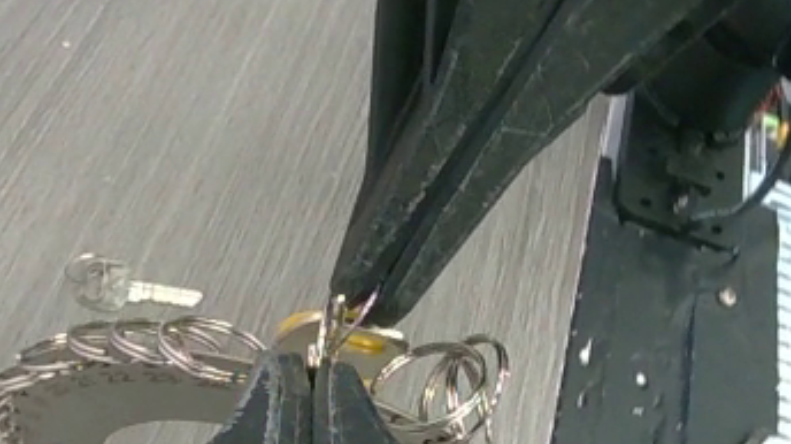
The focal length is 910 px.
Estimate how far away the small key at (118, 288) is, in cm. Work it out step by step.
True size: about 5.8 cm
Opposite edges: (64, 275), (194, 307)
Size in the image = sqrt((194 - 64)^2 + (307 - 275)^2) = 134 px
Depth = focal length * true size / size in the image = 910 * 5.8 / 134 = 39.4 cm
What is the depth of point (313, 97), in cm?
48.2
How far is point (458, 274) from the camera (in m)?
0.44
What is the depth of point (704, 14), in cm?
17.5
